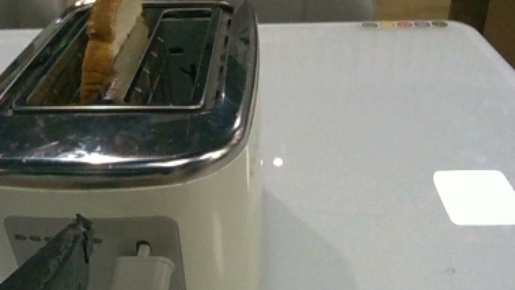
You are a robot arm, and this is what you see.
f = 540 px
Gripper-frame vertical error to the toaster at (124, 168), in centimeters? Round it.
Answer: 7 down
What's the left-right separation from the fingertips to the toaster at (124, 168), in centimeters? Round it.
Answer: 6 left
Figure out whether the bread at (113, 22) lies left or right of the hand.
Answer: left
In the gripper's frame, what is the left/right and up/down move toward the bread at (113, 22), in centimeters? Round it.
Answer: 9 left, 5 down
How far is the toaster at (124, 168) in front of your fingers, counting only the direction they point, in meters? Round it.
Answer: 0.12
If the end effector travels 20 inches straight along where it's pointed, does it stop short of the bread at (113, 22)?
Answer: No.
